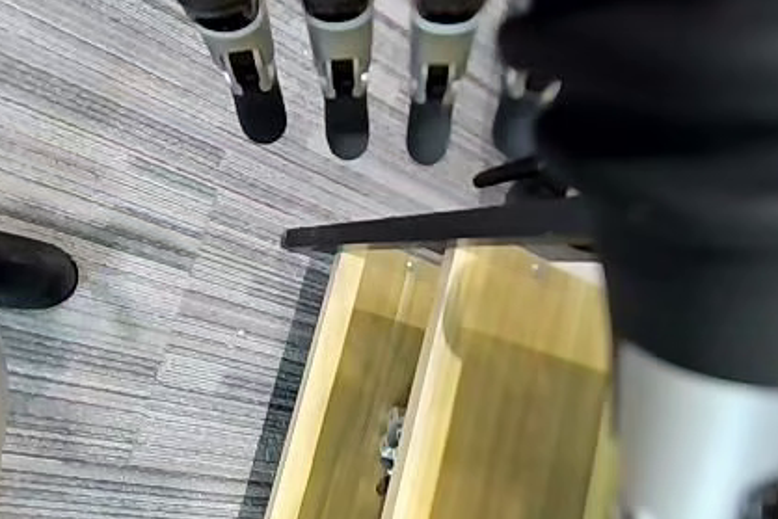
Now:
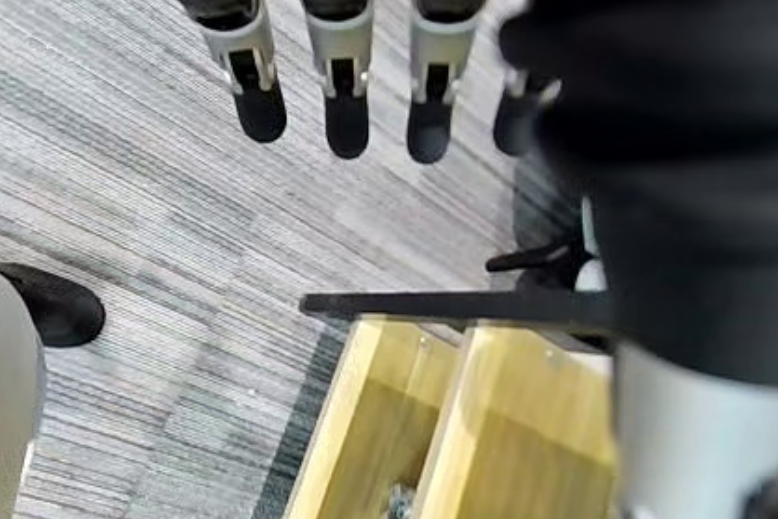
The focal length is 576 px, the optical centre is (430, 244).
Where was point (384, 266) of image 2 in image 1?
[367, 193]
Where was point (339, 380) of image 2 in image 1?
[326, 314]
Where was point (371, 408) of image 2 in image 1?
[361, 338]
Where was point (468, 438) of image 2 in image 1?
[453, 359]
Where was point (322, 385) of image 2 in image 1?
[312, 319]
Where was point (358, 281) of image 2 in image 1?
[341, 211]
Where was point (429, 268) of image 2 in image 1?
[413, 190]
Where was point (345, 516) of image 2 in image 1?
[344, 443]
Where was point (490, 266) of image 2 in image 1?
[478, 182]
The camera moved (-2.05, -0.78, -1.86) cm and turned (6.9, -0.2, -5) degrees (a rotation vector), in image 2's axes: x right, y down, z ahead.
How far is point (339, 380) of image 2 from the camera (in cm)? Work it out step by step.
In image 1: (326, 314)
Lens distortion: small
Corrected for the turn = (326, 314) rotated by (-6.9, 0.2, 5) degrees = (317, 376)
Shift in x = 317 − 339 = -22 px
Pixels from centre = 317 − 430 = -113 px
Depth = (focal length × move right − pixels from centre × move ahead) / shift = (576 × (-2.05) − (-113) × (-1.86)) / (-22) = (-1180.8 − 210.18) / (-22) = -1390.98 / (-22) = 63.2 cm
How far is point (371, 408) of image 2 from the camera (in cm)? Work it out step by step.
In image 1: (361, 338)
Lens distortion: small
Corrected for the turn = (361, 338) rotated by (-6.9, 0.2, 5) degrees = (350, 404)
Shift in x = 350 − 371 = -21 px
Pixels from centre = 350 − 430 = -80 px
Depth = (focal length × move right − pixels from centre × move ahead) / shift = (576 × (-2.05) − (-80) × (-1.86)) / (-21) = (-1180.8 − 148.8) / (-21) = -1329.6 / (-21) = 63.3 cm
